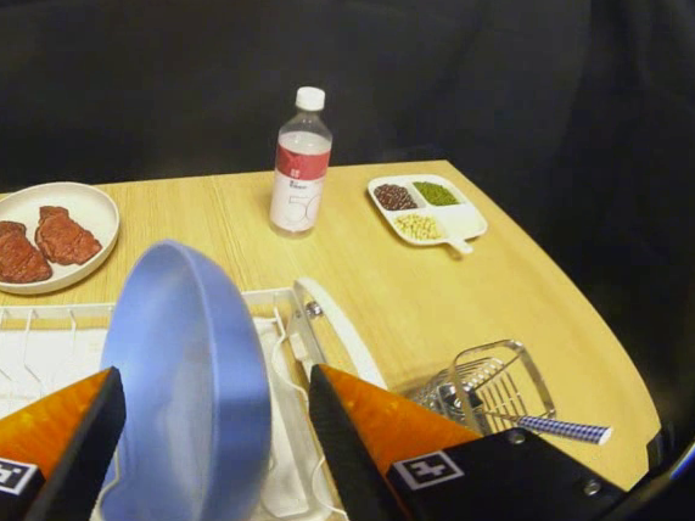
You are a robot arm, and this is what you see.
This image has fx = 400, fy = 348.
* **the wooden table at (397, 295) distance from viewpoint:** 17 inches
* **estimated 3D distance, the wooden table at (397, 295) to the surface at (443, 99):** 19 inches
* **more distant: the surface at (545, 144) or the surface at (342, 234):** the surface at (545, 144)
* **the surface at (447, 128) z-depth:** 29 inches
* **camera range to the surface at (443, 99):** 27 inches
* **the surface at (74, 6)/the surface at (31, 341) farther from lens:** the surface at (74, 6)
